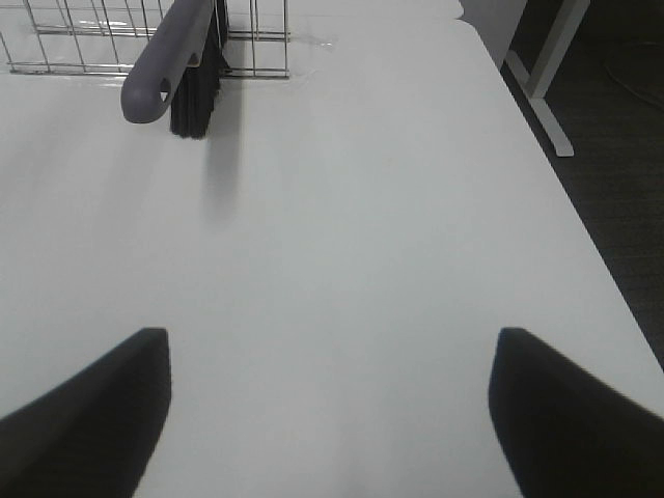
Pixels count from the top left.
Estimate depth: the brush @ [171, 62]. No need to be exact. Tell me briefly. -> Along the camera's viewing axis, the brush @ [171, 62] is 37 centimetres out.
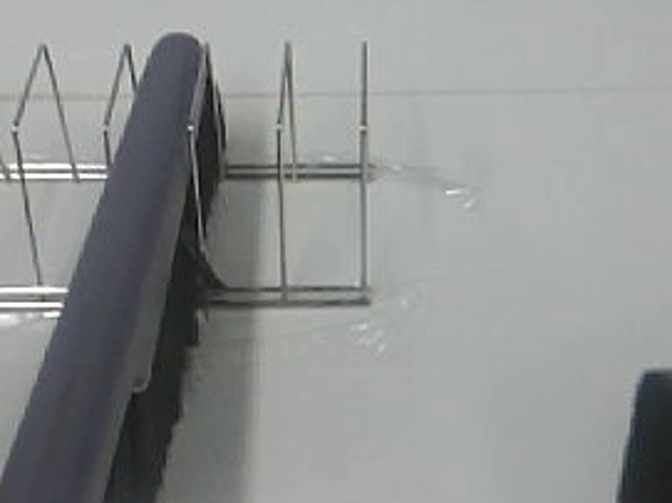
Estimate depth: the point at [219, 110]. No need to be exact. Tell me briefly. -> Along the camera's viewing axis, the point at [219, 110] is 62 centimetres out.
